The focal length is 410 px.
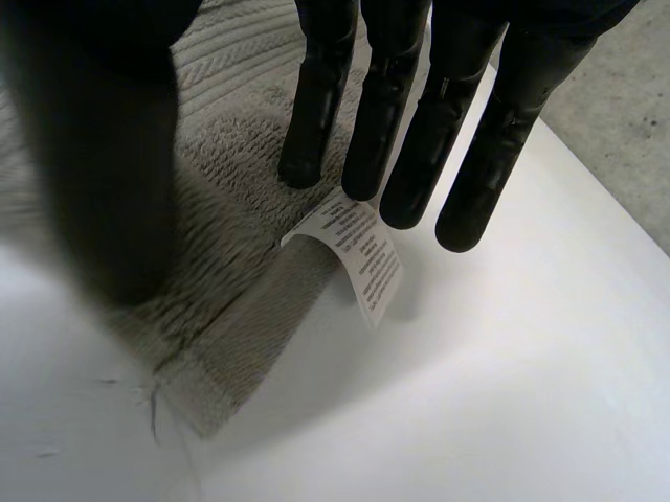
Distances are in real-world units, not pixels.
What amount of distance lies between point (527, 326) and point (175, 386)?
0.498 ft

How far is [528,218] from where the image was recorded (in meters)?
0.268

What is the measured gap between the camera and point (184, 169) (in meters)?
0.128

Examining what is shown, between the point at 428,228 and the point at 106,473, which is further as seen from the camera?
the point at 428,228

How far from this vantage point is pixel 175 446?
0.279 ft

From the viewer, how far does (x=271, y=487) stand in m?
0.090

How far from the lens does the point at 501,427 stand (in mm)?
138

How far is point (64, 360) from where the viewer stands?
0.275 feet

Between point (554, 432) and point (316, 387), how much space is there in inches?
3.92

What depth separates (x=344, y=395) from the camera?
114 mm

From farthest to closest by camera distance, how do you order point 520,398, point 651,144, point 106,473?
point 651,144
point 520,398
point 106,473

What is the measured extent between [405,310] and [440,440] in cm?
4.4

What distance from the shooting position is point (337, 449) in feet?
0.339

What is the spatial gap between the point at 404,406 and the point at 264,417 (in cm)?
4.5

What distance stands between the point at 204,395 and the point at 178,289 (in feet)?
0.093

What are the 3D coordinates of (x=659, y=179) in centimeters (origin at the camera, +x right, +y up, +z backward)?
(36.4, 7.6, -45.4)

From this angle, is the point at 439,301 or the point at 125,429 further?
the point at 439,301

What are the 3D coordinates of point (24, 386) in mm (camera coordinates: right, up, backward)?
(-58, -26, -78)

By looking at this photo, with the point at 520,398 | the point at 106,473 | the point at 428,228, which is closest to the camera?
the point at 106,473

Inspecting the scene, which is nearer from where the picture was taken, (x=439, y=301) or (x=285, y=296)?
(x=285, y=296)

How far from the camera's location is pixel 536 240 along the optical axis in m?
0.250

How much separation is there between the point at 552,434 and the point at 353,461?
89mm

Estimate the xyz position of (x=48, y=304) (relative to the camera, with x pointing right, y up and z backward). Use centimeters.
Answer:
(-6.1, -1.2, -8.8)
